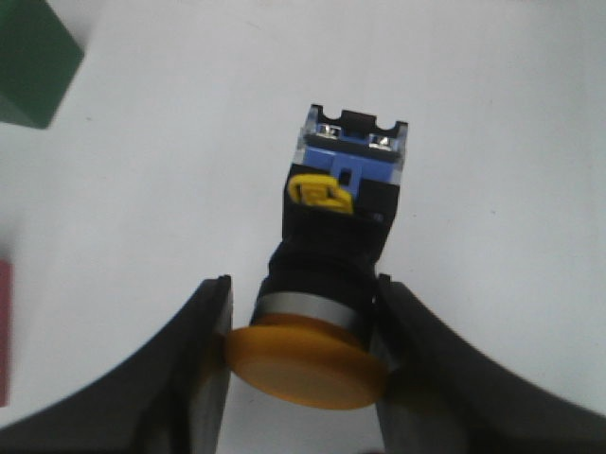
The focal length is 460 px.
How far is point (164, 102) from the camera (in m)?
0.23
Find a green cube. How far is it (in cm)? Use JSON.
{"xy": [41, 56], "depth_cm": 22.0}
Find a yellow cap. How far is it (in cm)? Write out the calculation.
Pixel: (306, 363)
Opposite edges: (226, 343), (385, 379)
Size in the image = √((385 − 226)² + (379 − 343)²) = 163 px
True size ≈ 3.6 cm
Depth = focal length × true size ÷ size in the image = 460 × 3.6 ÷ 163 = 10.2 cm
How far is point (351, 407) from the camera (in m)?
0.11
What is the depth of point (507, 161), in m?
0.21
